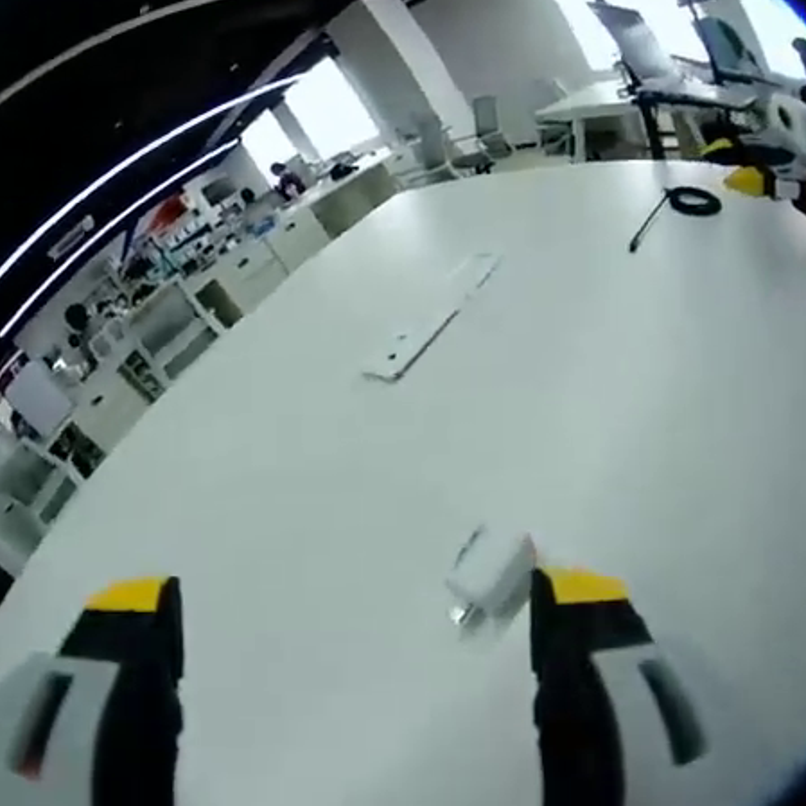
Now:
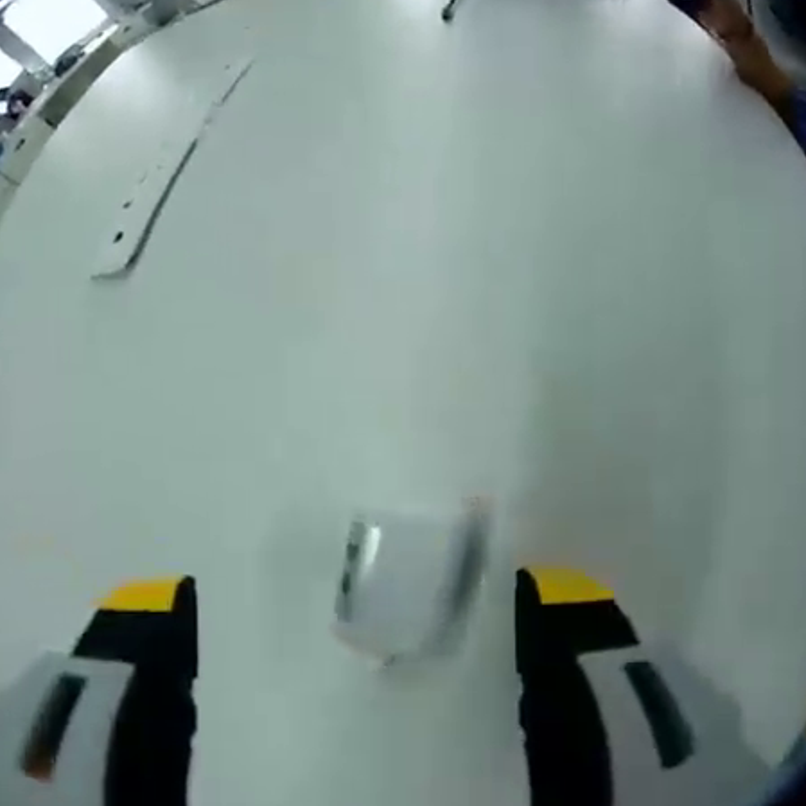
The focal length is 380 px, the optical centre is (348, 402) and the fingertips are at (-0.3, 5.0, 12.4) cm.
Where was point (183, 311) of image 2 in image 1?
[427, 417]
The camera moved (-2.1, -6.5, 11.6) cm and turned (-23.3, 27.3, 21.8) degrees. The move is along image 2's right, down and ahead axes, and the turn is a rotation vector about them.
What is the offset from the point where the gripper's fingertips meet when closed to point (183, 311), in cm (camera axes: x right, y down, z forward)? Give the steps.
Same point in image 1: (427, 417)
Lens distortion: too large to triangulate
Depth by eye ≈ 19.2 cm
Right of the camera ≈ -9.1 cm
Down from the camera ≈ -5.0 cm
Offset = (right, down, depth) - fingertips = (-9.1, -5.0, 19.2) - (-0.3, 5.0, 12.4) = (-8.8, -10.0, 6.8) cm
Would closing now pinch that exact spot? no
